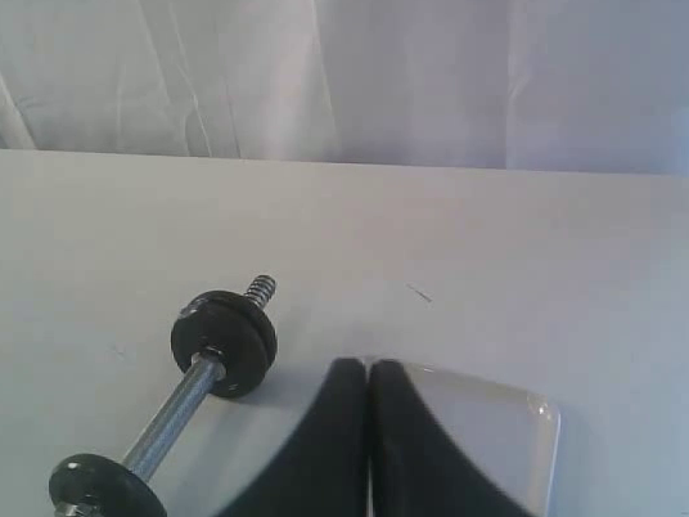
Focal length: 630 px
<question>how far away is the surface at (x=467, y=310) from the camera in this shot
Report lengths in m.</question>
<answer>0.663 meters</answer>
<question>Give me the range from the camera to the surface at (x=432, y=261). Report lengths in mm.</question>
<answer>735 millimeters</answer>
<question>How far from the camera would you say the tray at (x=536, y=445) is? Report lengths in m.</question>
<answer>0.526 meters</answer>
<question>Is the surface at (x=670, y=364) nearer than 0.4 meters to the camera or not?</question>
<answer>no</answer>
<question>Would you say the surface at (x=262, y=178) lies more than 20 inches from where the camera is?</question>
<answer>yes</answer>
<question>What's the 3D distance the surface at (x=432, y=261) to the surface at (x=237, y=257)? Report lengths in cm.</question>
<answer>23.3 centimeters</answer>
